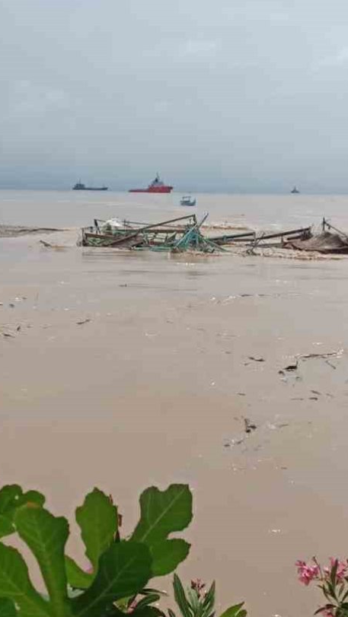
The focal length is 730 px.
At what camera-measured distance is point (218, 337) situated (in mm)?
8489

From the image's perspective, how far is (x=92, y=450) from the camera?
478cm

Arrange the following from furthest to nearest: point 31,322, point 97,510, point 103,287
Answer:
point 103,287 > point 31,322 > point 97,510

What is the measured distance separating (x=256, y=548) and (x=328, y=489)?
2.67ft

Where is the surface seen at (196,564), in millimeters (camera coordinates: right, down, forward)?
(106, 1193, 3349)

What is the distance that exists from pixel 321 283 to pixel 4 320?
7.09 meters

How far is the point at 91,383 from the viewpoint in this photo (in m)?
6.39

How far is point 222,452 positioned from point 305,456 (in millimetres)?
537

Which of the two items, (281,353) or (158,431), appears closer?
(158,431)

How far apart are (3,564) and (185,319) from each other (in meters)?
9.24

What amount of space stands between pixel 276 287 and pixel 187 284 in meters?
1.74

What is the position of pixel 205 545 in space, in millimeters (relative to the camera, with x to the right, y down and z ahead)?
(153, 1157, 3523)

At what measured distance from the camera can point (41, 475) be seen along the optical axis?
4389mm

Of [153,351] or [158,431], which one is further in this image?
[153,351]

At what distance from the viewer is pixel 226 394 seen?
5979 millimetres

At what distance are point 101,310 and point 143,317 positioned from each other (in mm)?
887

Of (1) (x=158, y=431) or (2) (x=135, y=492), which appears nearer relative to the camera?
(2) (x=135, y=492)

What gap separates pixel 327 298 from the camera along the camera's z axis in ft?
39.9

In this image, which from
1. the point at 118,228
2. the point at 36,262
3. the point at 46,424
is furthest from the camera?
the point at 118,228

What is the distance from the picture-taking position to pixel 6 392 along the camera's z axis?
6.07 meters

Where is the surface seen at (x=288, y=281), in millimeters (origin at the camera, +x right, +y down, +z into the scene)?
(2374, -559, 15205)

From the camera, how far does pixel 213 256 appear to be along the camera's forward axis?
870 inches

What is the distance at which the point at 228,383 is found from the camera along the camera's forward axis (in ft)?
20.8
